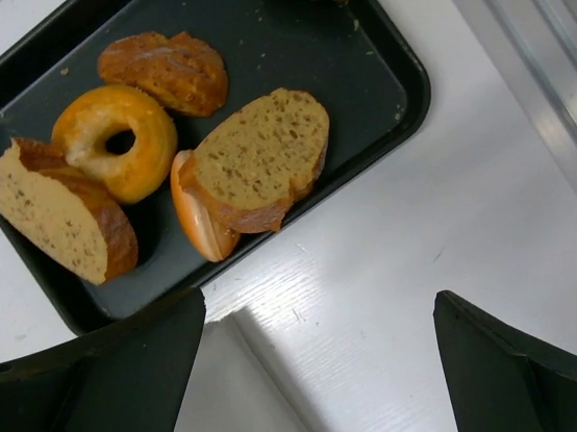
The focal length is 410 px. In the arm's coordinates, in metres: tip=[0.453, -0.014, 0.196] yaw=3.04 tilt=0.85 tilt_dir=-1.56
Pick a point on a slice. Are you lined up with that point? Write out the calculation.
Slice: pixel (64, 210)
Spot straight below the gripper: (357, 265)
Offset right in the picture ≈ -0.206 m
Offset up in the picture ≈ 0.041 m
Picture right, in the arm's axes = (cos(yaw), sin(yaw)) = (cos(3.04), sin(3.04)) = (-0.995, 0.101)
Picture up, in the arm's axes = (-sin(yaw), cos(yaw)) = (-0.101, -0.995)
Move = offset right · picture right + offset up · picture up = -0.206 · (-0.995, 0.101) + 0.041 · (-0.101, -0.995) = (0.201, -0.062) m
Goal = tip + move = (0.453, -0.014) + (0.201, -0.062) = (0.654, -0.076) m
Distance to move = √(0.201² + (-0.062)²) = 0.210 m
Lined up (within 0.02 m)? 0.210 ≥ 0.02, so no
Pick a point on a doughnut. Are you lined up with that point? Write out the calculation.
Doughnut: pixel (111, 109)
Spot straight below the gripper: (357, 265)
Offset right in the picture ≈ -0.176 m
Offset up in the picture ≈ 0.116 m
Picture right, in the arm's axes = (cos(yaw), sin(yaw)) = (cos(3.04), sin(3.04)) = (-0.995, 0.101)
Picture up, in the arm's axes = (-sin(yaw), cos(yaw)) = (-0.101, -0.995)
Move = offset right · picture right + offset up · picture up = -0.176 · (-0.995, 0.101) + 0.116 · (-0.101, -0.995) = (0.163, -0.133) m
Goal = tip + move = (0.453, -0.014) + (0.163, -0.133) = (0.616, -0.147) m
Distance to move = √(0.163² + (-0.133)²) = 0.210 m
Lined up (within 0.02 m)? 0.210 ≥ 0.02, so no
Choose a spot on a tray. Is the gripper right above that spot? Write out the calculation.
Tray: pixel (346, 54)
Spot straight below the gripper: (357, 265)
Offset right in the picture ≈ -0.009 m
Offset up in the picture ≈ 0.166 m
Picture right, in the arm's axes = (cos(yaw), sin(yaw)) = (cos(3.04), sin(3.04)) = (-0.995, 0.101)
Picture up, in the arm's axes = (-sin(yaw), cos(yaw)) = (-0.101, -0.995)
Move = offset right · picture right + offset up · picture up = -0.009 · (-0.995, 0.101) + 0.166 · (-0.101, -0.995) = (-0.008, -0.166) m
Goal = tip + move = (0.453, -0.014) + (-0.008, -0.166) = (0.445, -0.180) m
Distance to move = √((-0.008)² + (-0.166)²) = 0.166 m
Lined up (within 0.02 m)? 0.166 ≥ 0.02, so no
